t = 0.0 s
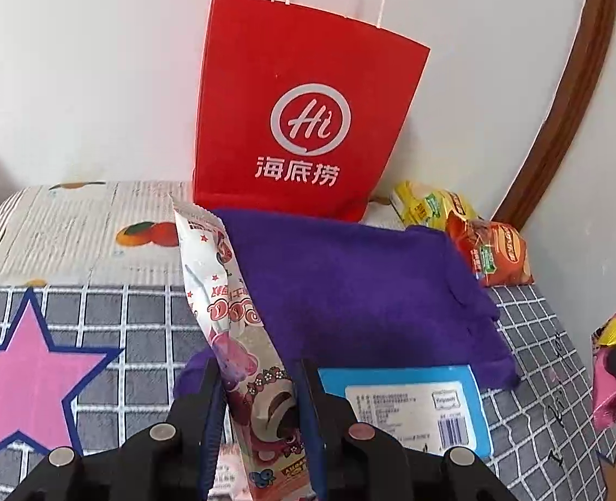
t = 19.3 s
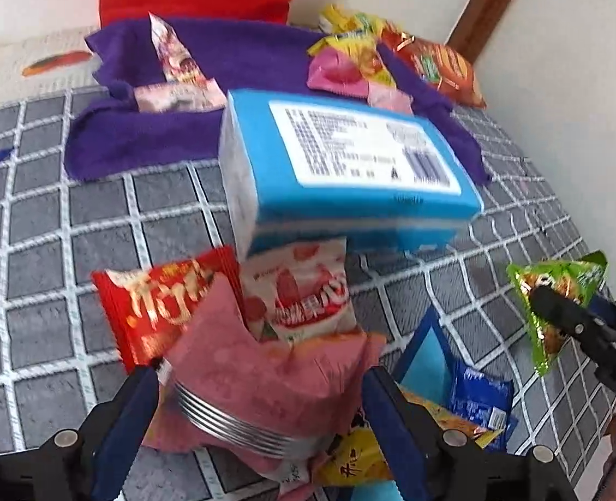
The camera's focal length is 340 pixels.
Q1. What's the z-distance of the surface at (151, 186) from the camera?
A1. 19.0 centimeters.

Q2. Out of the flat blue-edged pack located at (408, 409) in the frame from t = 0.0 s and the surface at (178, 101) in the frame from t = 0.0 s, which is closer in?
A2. The flat blue-edged pack located at (408, 409) in the frame from t = 0.0 s.

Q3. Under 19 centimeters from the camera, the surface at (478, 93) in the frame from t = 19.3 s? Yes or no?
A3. No.

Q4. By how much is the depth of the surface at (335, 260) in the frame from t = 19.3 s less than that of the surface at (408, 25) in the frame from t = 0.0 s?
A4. 21.3 centimeters.

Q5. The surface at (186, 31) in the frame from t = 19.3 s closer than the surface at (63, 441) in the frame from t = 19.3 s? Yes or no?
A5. No.

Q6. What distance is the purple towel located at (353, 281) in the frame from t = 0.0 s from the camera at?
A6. 39.1 centimeters.

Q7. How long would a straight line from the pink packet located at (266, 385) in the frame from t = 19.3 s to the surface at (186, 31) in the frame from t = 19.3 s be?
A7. 35.5 centimeters.

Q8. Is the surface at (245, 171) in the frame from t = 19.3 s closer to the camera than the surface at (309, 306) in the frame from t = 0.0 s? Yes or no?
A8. Yes.

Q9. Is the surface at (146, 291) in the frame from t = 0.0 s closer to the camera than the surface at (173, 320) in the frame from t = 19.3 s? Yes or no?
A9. No.

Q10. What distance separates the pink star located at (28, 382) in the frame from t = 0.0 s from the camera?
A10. 19.3 centimeters.

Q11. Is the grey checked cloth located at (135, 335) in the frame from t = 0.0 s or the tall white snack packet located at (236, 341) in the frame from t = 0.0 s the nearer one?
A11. The tall white snack packet.

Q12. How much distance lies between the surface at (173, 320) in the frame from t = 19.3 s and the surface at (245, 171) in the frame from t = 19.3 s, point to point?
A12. 7.6 centimeters.

